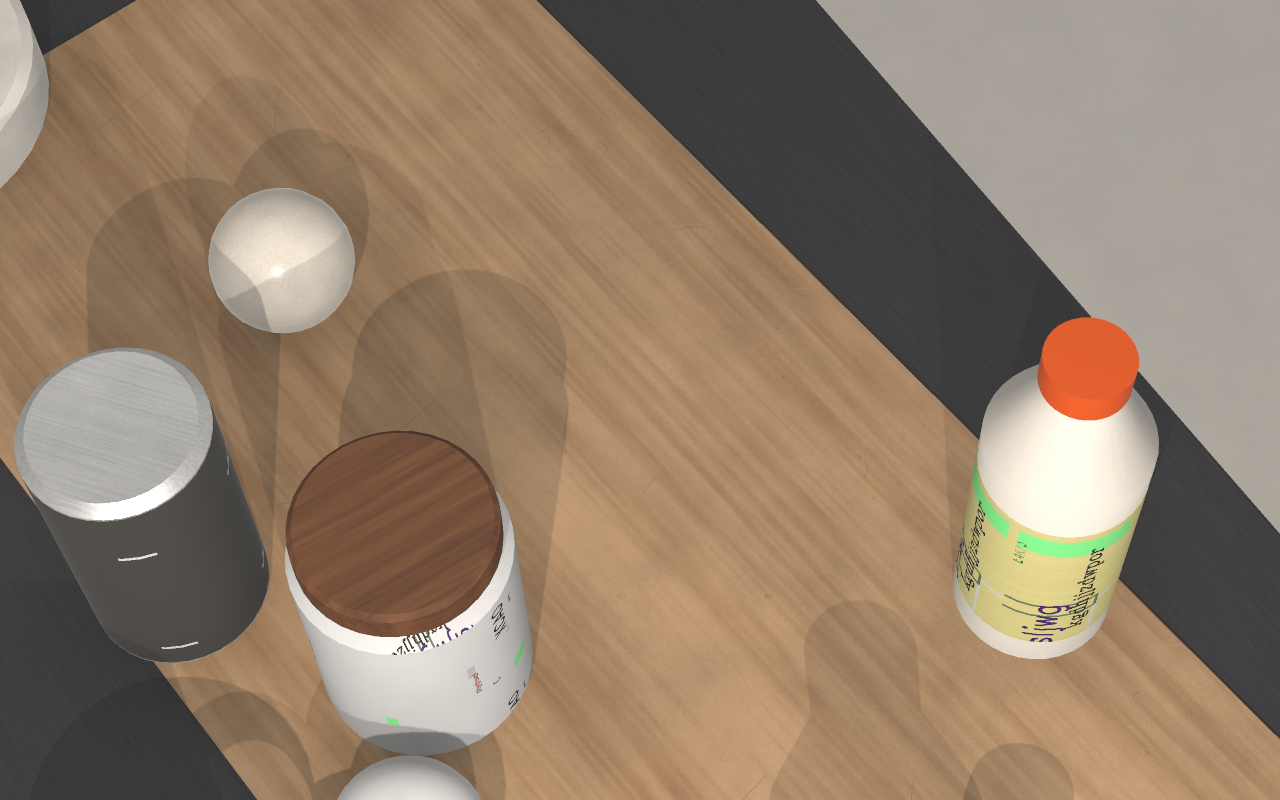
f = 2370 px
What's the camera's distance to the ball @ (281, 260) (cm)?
Close to 90.1 cm.
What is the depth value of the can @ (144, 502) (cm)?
That's 77.2 cm.
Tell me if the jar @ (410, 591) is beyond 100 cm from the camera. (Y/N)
N
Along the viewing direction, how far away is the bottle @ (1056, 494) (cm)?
It's about 76.3 cm away.
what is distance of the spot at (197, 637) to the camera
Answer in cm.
It's roughly 85.6 cm from the lens.
